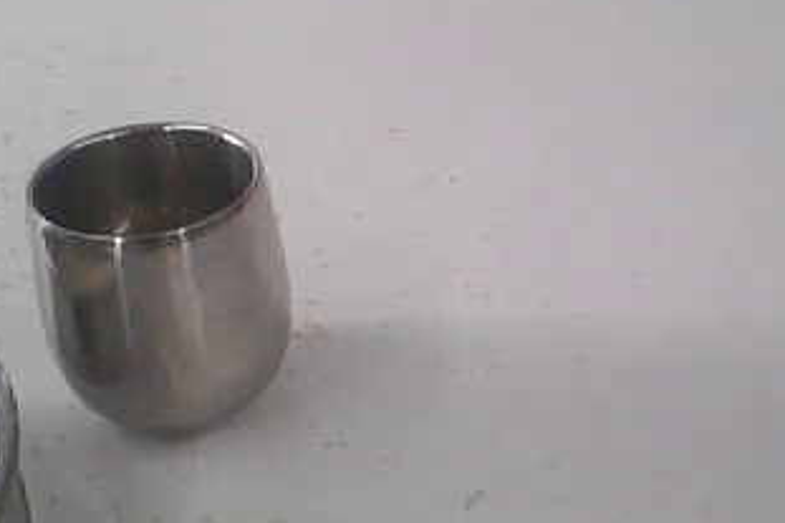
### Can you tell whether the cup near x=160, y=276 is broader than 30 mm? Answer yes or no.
yes

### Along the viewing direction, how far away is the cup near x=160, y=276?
351 mm

